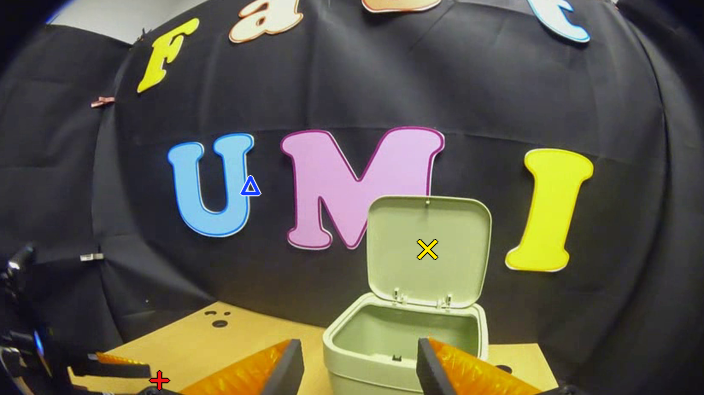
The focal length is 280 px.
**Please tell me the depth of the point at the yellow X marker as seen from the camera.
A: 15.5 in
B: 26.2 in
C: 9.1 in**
A: 15.5 in

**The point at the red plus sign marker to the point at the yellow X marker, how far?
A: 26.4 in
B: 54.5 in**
A: 26.4 in

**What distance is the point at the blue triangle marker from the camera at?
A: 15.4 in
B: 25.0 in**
B: 25.0 in

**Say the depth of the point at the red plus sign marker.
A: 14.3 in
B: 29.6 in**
A: 14.3 in

